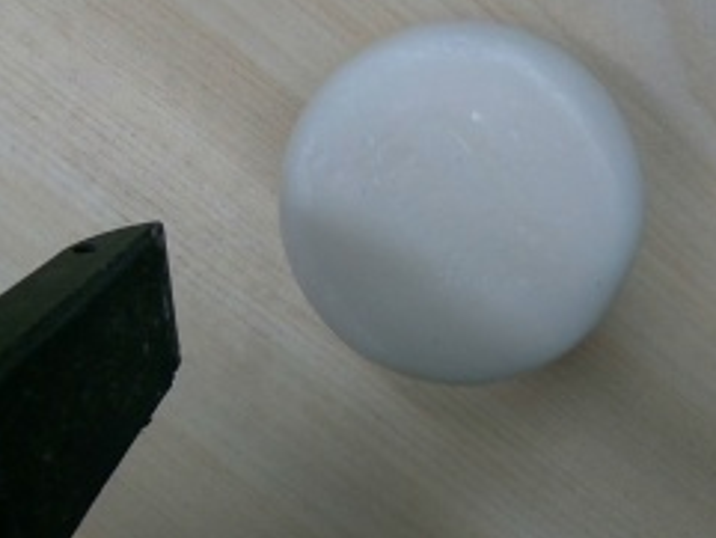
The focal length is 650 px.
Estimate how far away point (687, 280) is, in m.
0.142
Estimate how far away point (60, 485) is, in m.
0.067
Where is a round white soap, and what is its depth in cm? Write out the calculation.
Position in the image: (464, 185)
Endpoints: (280, 203), (640, 203)
Apparent size = 640 − 280 = 360 px
Real size ≈ 6.2 cm
Distance from the camera = focal length × real size / apparent size = 650 × 6.2 / 360 = 11.2 cm
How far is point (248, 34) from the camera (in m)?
0.143
